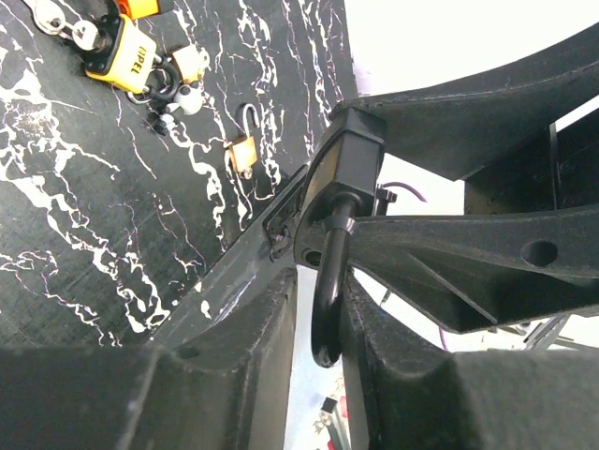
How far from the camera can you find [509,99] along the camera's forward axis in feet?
0.489

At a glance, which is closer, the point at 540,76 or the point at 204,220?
the point at 540,76

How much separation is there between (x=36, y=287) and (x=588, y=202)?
347 millimetres

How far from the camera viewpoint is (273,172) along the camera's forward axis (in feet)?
1.785

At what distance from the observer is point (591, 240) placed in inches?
4.23

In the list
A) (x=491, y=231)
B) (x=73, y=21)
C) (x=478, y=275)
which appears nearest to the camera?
(x=491, y=231)

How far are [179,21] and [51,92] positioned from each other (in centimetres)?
13.8

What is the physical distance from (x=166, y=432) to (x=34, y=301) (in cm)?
33.2

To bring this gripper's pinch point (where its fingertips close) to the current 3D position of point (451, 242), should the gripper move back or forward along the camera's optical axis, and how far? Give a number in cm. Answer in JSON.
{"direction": "back", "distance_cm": 2.2}

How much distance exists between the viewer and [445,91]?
15.8 cm

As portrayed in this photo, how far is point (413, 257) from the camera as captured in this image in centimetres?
14.5

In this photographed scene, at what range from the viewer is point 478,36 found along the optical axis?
61.0 centimetres

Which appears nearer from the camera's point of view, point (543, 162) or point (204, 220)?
point (543, 162)

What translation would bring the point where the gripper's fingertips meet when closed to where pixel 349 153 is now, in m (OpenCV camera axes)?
(0.013, -0.046, 0.003)

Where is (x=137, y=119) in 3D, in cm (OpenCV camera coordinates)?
(-13.9, -9.1, 35.5)

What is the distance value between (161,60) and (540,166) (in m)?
0.308

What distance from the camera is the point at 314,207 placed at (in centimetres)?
15.3

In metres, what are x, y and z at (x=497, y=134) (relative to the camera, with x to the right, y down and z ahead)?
(0.084, -0.038, 0.167)

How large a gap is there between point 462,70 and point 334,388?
0.691 metres

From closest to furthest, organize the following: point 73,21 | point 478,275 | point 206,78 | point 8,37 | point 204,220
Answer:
point 478,275 < point 8,37 < point 73,21 < point 206,78 < point 204,220

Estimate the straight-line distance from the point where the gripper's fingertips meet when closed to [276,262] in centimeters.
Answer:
44.5

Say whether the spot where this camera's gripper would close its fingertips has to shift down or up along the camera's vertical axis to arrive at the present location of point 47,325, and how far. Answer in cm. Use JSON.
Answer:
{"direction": "down", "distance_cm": 5.9}

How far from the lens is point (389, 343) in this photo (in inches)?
3.05

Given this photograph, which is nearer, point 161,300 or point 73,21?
point 73,21

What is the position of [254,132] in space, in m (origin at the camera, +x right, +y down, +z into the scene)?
(-0.054, -0.112, 0.495)

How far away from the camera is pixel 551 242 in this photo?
0.114 meters

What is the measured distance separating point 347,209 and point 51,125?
25.7 centimetres
